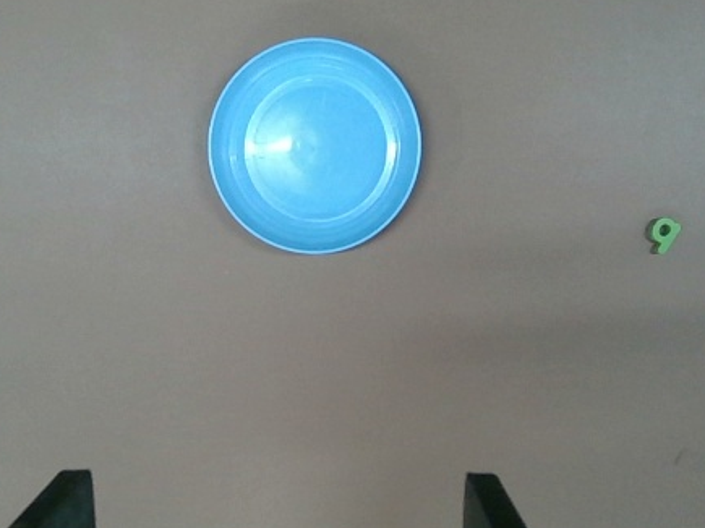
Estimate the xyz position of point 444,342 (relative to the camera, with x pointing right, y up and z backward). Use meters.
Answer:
(0.092, -0.079, -0.635)

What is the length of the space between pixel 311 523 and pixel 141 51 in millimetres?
510

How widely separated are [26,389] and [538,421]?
53.1 centimetres

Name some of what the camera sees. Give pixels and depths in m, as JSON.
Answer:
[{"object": "blue plate", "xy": [313, 144], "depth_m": 0.605}]

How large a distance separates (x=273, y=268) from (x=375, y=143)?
157mm

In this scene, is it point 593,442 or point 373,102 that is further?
point 593,442

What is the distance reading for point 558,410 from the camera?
645mm

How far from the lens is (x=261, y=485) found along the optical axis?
2.136ft

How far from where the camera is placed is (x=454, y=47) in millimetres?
601

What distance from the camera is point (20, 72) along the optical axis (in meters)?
0.60

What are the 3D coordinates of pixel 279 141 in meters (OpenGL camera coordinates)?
(-0.071, 0.118, -0.604)

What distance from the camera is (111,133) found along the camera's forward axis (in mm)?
605

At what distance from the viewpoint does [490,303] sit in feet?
2.07

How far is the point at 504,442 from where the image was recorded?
0.65m

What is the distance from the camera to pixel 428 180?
0.62 metres

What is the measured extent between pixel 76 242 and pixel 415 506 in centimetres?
44.2

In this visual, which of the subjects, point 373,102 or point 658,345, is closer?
point 373,102
